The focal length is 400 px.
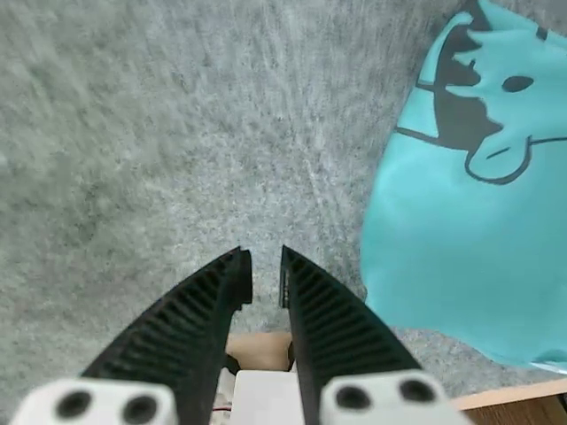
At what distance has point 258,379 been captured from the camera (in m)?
0.24

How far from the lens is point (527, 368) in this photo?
0.25 meters

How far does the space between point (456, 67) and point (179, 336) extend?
0.14 metres

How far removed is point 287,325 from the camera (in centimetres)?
23.5

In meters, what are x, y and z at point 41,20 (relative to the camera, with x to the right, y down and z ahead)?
(-0.100, -0.079, 0.171)

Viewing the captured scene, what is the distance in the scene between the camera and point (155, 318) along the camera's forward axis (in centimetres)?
9.8

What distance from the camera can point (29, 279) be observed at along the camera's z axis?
0.23 meters

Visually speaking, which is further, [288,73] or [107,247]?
[107,247]

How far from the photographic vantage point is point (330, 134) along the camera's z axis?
0.19 meters

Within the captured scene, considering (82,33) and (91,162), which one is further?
(91,162)

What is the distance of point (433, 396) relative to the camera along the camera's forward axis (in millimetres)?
75

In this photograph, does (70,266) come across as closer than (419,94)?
No

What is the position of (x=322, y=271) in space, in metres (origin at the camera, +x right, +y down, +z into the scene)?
(0.013, 0.019, 0.119)

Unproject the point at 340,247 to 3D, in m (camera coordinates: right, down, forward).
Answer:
(0.033, 0.022, 0.212)

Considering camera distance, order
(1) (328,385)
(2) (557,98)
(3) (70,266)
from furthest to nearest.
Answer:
1. (3) (70,266)
2. (2) (557,98)
3. (1) (328,385)

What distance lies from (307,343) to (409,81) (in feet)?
0.42

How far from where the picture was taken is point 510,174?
6.87 inches

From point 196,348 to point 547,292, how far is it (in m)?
0.19

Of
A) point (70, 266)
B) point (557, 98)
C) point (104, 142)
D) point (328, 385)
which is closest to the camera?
point (328, 385)

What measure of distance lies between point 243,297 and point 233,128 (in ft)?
0.29

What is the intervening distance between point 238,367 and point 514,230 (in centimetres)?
17.2

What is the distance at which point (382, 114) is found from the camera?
181mm

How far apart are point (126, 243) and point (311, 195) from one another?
0.10 metres
